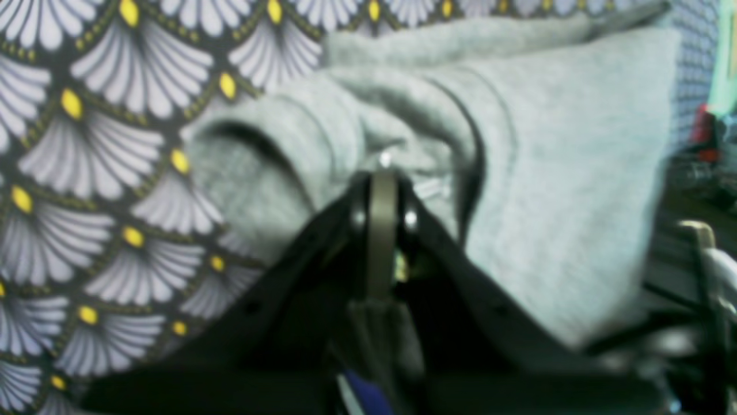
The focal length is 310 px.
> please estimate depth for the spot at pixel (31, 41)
Approx. 7.0 cm.
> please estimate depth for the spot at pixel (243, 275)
Approx. 11.8 cm.
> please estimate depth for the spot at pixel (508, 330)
Approx. 6.0 cm.
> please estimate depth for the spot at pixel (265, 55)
Approx. 9.9 cm.
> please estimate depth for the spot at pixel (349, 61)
Approx. 11.2 cm.
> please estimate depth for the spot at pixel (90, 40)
Approx. 7.5 cm.
